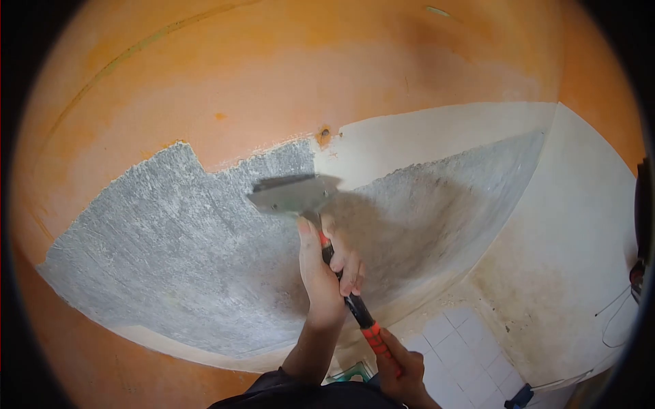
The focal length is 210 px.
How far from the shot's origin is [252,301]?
400 millimetres

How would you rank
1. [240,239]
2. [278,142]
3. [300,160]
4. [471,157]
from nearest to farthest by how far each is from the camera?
[278,142], [300,160], [240,239], [471,157]

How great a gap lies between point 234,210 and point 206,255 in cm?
9.7

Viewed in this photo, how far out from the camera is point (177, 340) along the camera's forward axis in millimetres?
408

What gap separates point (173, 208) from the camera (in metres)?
0.197

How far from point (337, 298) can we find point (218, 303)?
0.291 meters

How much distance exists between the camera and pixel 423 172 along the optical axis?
34.4 centimetres

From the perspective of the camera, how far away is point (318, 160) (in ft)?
0.812

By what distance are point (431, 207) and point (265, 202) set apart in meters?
0.374

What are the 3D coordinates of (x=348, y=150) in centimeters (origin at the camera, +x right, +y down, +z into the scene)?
(2.1, -7.5, 25.4)

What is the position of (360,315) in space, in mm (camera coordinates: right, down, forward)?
(35, 128, 233)

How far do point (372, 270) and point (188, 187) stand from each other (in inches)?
18.34

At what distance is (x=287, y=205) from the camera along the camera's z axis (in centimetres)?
22.5

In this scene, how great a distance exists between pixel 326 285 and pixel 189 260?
213 mm

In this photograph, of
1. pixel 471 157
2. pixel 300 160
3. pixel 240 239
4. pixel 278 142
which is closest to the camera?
pixel 278 142

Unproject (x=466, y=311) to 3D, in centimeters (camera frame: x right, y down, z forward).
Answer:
(148.0, 109.7, 176.4)

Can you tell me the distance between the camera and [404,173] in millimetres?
325

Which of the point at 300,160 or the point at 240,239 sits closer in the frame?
the point at 300,160

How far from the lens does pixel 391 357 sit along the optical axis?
0.218m

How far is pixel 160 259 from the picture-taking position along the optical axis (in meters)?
0.229

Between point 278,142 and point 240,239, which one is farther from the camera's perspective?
point 240,239

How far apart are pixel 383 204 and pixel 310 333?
0.238 metres

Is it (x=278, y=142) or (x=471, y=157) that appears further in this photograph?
(x=471, y=157)
